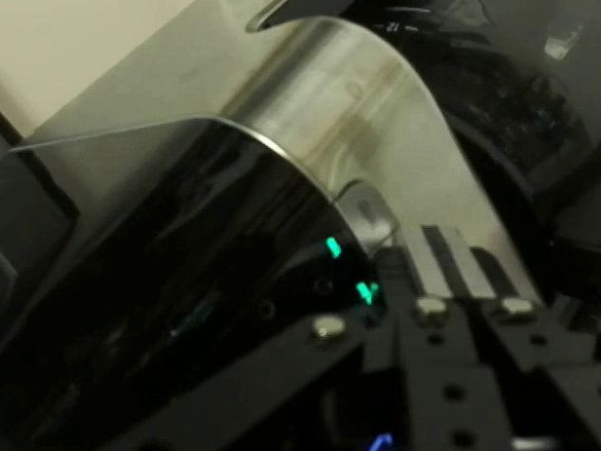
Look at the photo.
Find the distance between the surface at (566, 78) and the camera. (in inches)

roughly 10.8 in

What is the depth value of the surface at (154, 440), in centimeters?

roughly 9.5 cm

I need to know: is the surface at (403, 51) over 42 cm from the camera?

no

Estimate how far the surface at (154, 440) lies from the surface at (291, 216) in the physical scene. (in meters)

roughly 0.079 m

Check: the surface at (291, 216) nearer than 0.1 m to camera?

no

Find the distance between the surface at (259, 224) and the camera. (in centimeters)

roughly 16.3 cm

